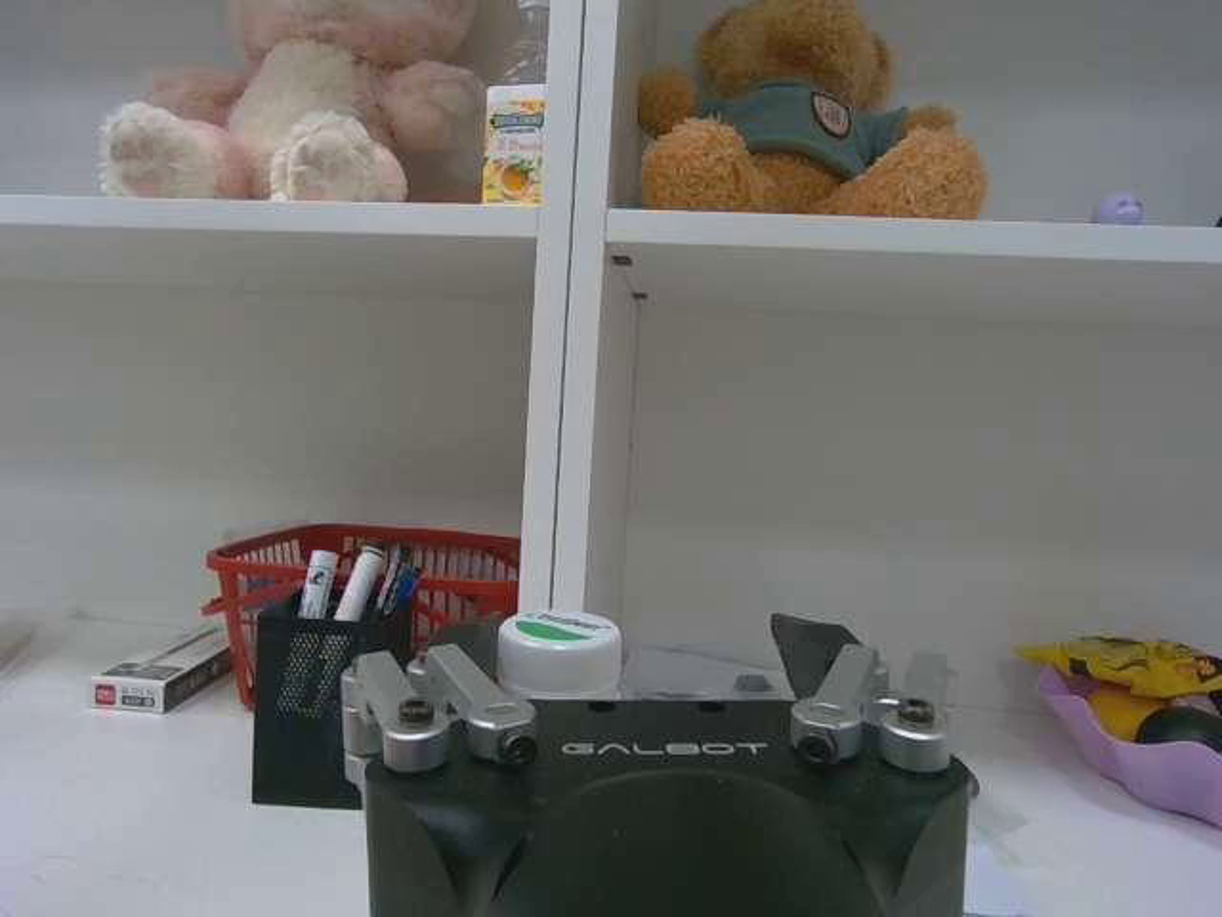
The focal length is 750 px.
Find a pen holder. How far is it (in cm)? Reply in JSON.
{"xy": [308, 654], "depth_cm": 41.8}
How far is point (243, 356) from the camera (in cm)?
69.4
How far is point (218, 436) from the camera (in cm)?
70.3
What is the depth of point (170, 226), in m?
0.441
